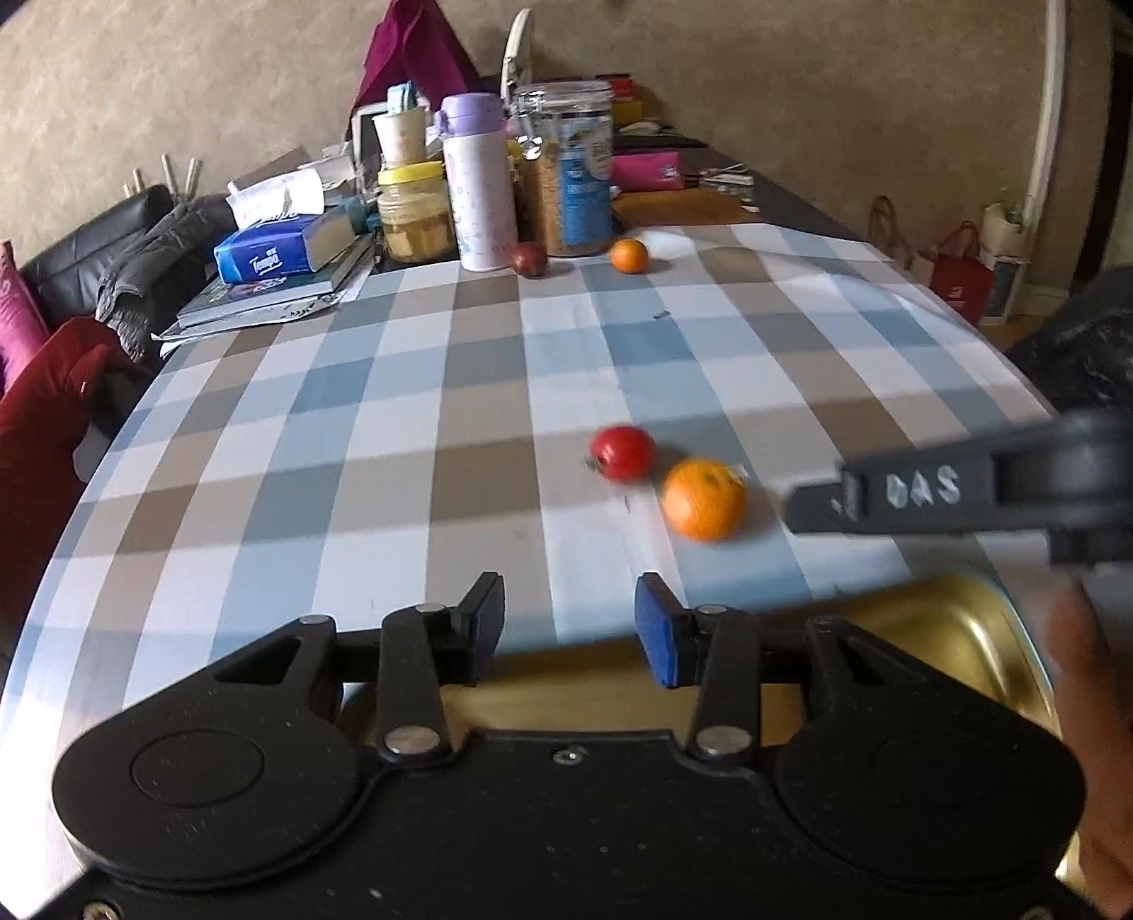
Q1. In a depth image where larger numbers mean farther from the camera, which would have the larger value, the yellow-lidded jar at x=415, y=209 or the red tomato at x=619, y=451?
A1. the yellow-lidded jar

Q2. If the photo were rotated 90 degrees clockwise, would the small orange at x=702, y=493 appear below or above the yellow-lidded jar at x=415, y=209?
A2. below

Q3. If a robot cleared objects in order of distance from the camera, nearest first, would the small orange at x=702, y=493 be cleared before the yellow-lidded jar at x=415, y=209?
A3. yes

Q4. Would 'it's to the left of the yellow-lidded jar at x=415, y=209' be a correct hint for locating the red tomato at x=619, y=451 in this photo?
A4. no

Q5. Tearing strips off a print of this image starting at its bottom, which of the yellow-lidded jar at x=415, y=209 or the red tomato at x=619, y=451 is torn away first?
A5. the red tomato

